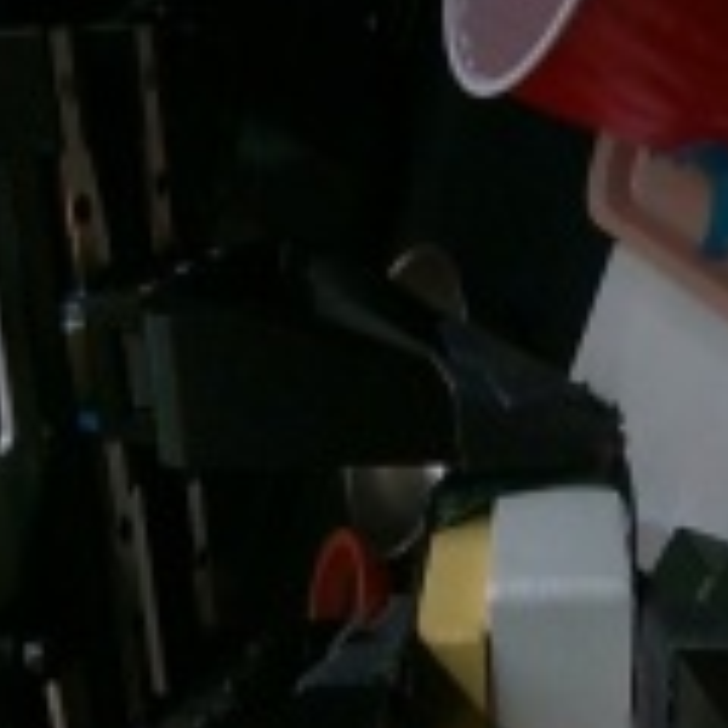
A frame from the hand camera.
Can you tell me which is farther away, the spot at (276, 124) or the spot at (573, 33)?
The spot at (276, 124)

Can you tell me which is farther away, the spot at (718, 506) or the spot at (464, 191)?
The spot at (464, 191)

Can you tell me which is farther away, the spot at (676, 57) or the spot at (391, 506)?
The spot at (391, 506)

Would you say the spot at (476, 203) lies more than 40 inches from where the camera is?
No

